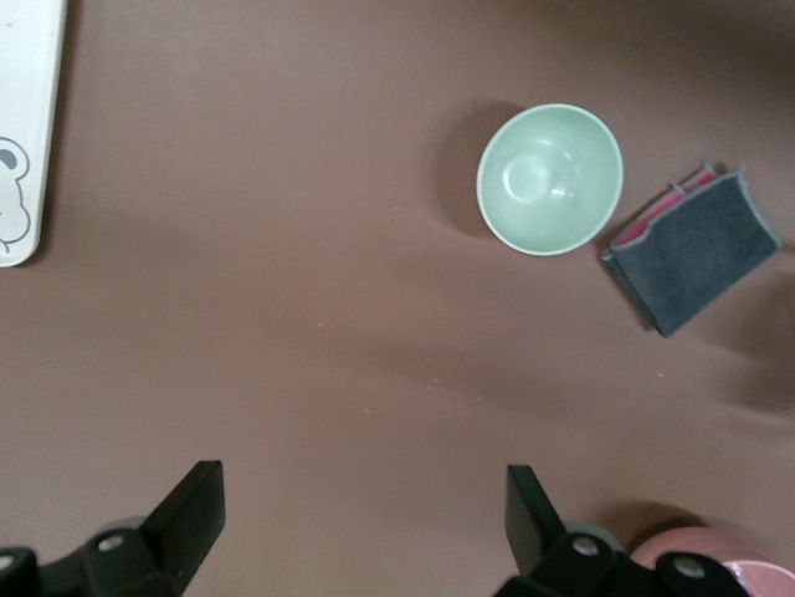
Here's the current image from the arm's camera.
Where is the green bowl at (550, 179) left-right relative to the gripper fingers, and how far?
0.148 m to the right

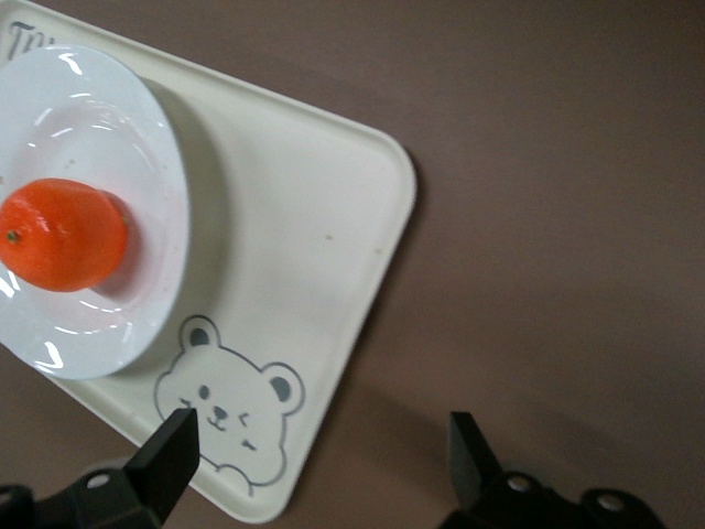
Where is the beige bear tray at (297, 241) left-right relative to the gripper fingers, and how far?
0.024 m to the left

